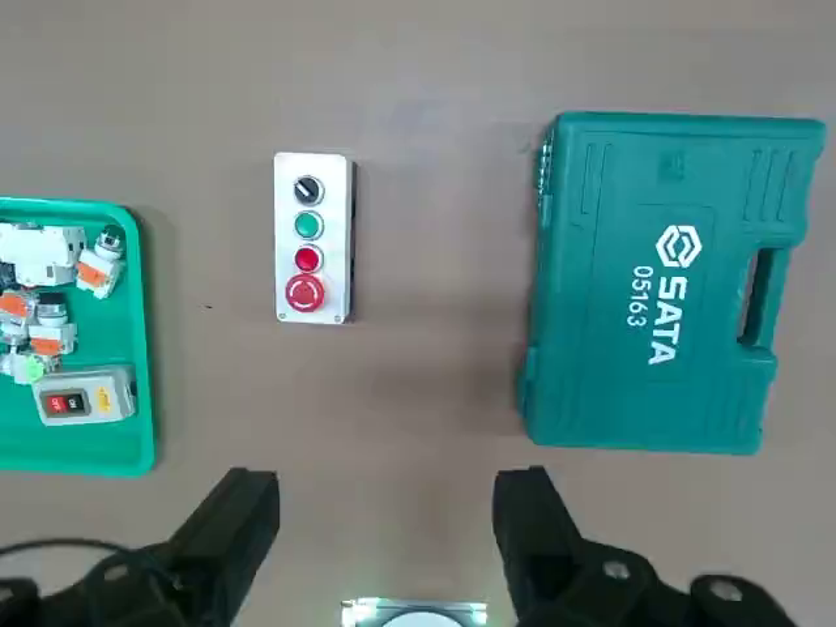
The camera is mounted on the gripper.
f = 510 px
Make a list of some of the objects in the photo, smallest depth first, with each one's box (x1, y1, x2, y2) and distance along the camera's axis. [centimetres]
- white electrical switch component: [274, 153, 354, 324], 48.5 cm
- green plastic tool case: [517, 112, 824, 453], 49.0 cm
- white electrical switch component: [0, 223, 86, 287], 55.0 cm
- white electrical switch component: [76, 225, 125, 299], 56.0 cm
- white electrical switch component: [31, 366, 136, 426], 57.4 cm
- green plastic tray: [0, 197, 155, 477], 60.6 cm

